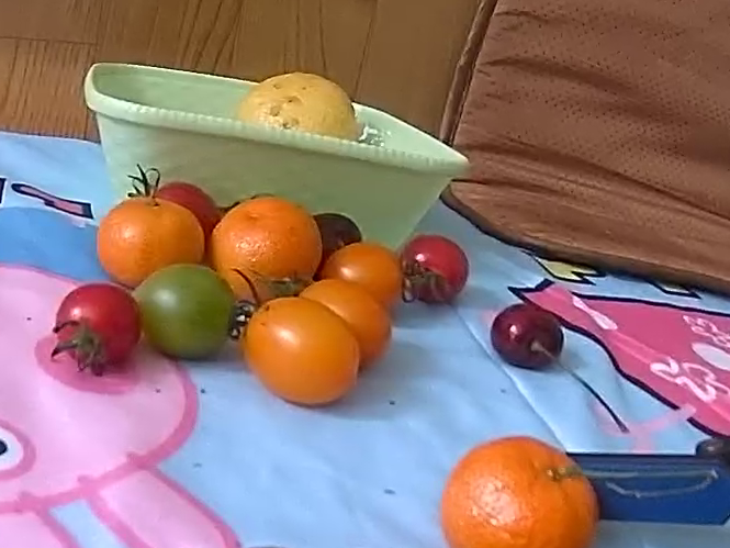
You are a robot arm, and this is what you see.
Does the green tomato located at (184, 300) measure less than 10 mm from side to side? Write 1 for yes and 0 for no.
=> 0
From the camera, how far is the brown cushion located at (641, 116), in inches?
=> 21.9 in
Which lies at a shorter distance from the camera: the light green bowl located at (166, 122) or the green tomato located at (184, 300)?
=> the green tomato
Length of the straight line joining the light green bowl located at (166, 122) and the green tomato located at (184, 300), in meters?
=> 0.098 m
